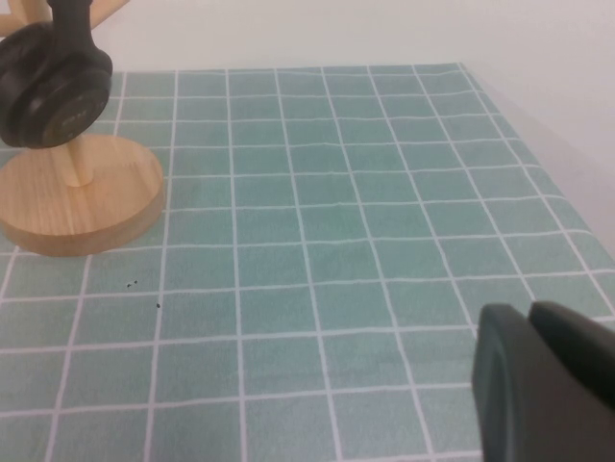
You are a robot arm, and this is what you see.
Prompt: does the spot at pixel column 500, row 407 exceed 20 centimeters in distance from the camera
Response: No

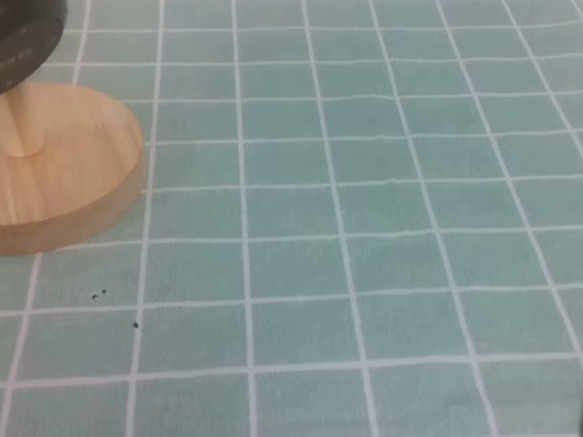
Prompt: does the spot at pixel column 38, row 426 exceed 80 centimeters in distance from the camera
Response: No

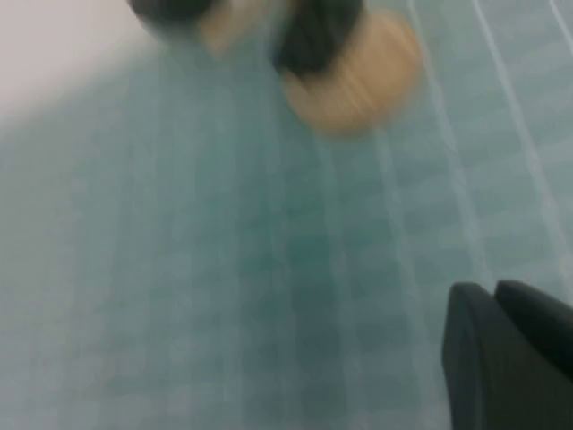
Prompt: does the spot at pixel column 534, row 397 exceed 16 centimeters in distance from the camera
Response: No

